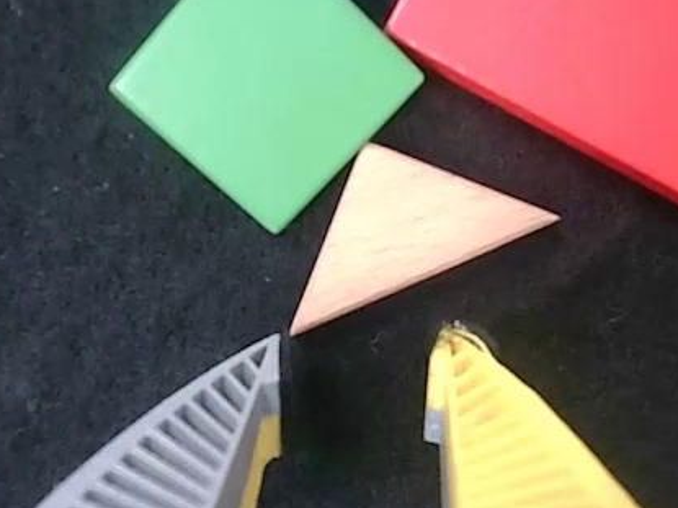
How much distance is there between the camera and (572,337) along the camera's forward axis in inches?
5.16

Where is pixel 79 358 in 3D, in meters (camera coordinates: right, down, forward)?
(-0.045, 0.018, 0.129)

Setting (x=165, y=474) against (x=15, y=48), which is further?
(x=15, y=48)

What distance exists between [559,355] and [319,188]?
0.169 feet

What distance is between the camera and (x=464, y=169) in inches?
5.07

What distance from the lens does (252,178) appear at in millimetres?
119

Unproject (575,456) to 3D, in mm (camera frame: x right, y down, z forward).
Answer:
(30, 26, 97)

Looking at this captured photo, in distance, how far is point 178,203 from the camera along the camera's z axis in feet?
0.421

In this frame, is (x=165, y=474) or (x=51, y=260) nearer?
(x=165, y=474)

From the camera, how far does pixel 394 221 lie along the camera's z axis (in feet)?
0.398

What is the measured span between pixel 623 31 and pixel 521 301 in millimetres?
47

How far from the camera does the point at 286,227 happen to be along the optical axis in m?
0.129

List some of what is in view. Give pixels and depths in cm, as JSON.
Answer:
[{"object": "small bare-wood triangle", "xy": [402, 247], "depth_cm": 12.2}, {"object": "green square", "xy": [267, 92], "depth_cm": 11.6}]

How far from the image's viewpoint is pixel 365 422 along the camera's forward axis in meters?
0.131

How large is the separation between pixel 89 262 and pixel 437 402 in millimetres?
64

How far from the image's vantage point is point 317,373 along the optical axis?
13.0 cm

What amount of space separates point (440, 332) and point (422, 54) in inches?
1.86
